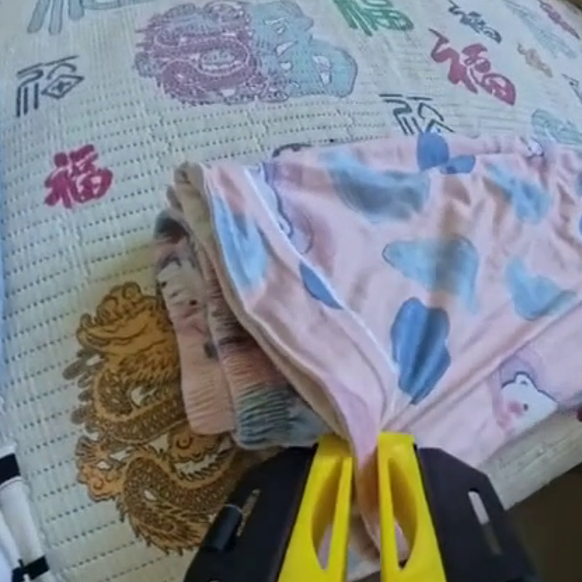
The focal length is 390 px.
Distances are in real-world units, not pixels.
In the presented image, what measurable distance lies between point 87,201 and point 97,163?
28 millimetres

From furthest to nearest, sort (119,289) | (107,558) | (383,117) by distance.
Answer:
1. (383,117)
2. (119,289)
3. (107,558)

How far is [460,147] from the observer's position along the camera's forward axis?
0.299m

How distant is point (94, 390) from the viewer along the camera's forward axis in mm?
193

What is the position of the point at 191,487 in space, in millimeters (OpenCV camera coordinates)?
(-54, 94, 179)

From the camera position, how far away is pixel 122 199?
0.778 ft

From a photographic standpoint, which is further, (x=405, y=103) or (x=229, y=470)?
(x=405, y=103)

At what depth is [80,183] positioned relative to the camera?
0.772 ft

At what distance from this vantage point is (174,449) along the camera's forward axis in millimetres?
187

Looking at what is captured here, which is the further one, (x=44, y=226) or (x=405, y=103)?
(x=405, y=103)

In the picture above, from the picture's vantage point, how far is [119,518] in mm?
168

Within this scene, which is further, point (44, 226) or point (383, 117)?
point (383, 117)

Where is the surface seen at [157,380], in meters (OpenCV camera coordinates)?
(-0.071, 0.043, 0.202)

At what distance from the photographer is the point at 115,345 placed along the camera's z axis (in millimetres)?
205

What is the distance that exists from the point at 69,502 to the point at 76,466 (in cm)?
1.9

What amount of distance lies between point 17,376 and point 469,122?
1.265 ft

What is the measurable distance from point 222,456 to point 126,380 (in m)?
0.065

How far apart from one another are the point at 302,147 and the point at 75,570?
28.4 centimetres

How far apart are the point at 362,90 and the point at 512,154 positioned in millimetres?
140

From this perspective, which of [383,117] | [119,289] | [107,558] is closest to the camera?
[107,558]

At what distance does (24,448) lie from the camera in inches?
6.81

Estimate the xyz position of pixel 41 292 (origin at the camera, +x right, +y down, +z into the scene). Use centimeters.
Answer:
(-14.1, -0.9, 20.8)

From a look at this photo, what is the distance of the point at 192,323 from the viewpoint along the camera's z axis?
199 millimetres
